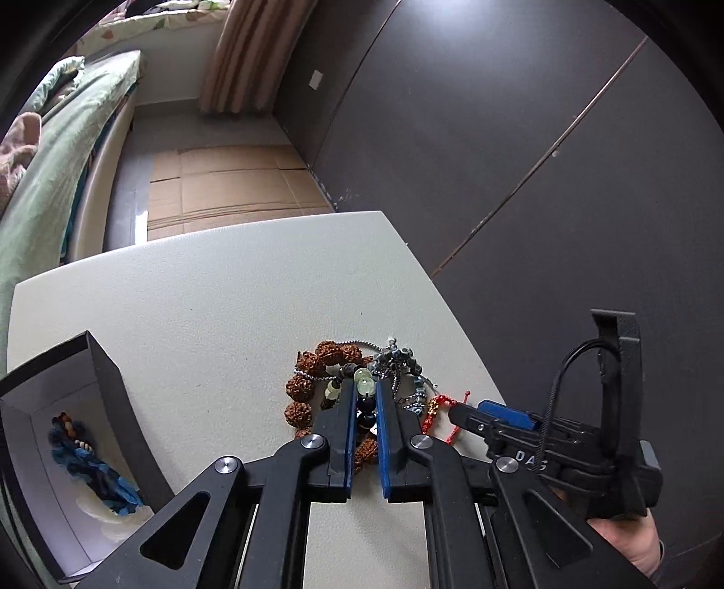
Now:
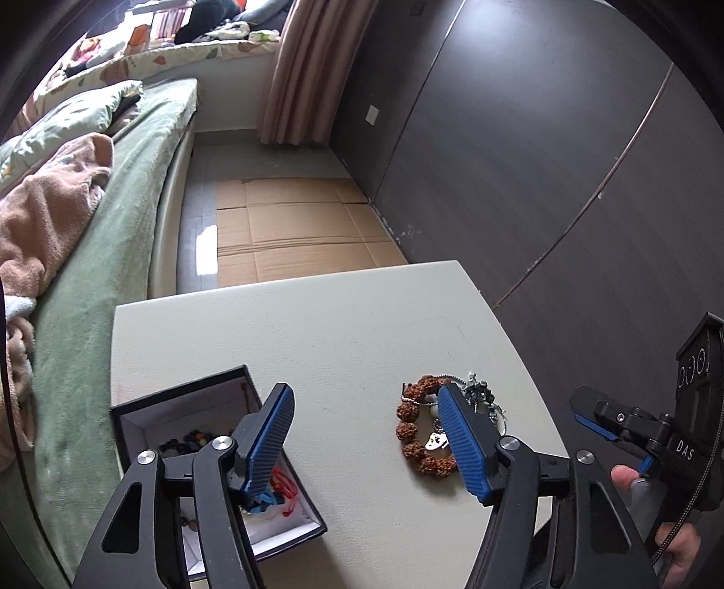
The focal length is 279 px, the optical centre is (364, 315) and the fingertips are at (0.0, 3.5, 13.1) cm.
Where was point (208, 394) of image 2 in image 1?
[64, 371]
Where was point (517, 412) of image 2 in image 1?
[454, 386]
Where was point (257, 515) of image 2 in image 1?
[124, 518]
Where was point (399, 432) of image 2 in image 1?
[287, 414]
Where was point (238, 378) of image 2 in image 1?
[84, 351]
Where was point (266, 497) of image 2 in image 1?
[128, 496]
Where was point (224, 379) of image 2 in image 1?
[70, 353]
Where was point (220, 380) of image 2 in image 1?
[66, 354]
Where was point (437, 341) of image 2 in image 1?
[347, 299]
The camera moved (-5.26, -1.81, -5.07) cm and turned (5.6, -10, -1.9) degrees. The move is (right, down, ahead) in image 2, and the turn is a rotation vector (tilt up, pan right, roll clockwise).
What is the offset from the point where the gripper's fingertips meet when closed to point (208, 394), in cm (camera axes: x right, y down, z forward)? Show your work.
Match in image 1: (64, 371)
Lens distortion: too large to triangulate
Depth by eye ~ 16.2 cm
Right of the camera ~ -10.5 cm
Down from the camera ~ 5.4 cm
From the fingertips = (right, down, depth) - fingertips = (-10.5, 5.4, 16.2) - (0.0, 3.5, 13.1) = (-10.5, 1.9, 3.1) cm
Is that point where the fingertips would close? no
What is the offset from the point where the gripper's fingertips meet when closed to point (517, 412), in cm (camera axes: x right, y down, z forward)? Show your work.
Match in image 1: (454, 386)
Lens distortion: too large to triangulate
Depth by eye ~ 27.1 cm
Right of the camera ~ 17.6 cm
Down from the camera ~ 11.2 cm
From the fingertips = (right, down, depth) - fingertips = (17.6, 11.2, 27.1) - (0.0, 3.5, 13.1) = (17.6, 7.7, 14.0) cm
Is that point where the fingertips would close? no
